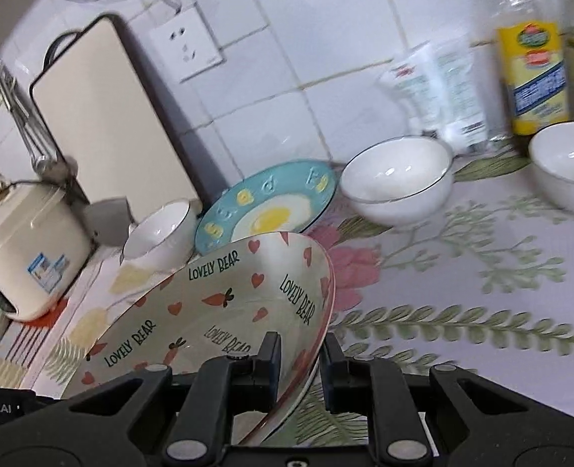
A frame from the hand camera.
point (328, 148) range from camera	520 millimetres
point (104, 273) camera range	604 millimetres
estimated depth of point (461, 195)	371 millimetres
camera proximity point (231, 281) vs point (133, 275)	point (231, 281)
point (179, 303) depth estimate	235 millimetres
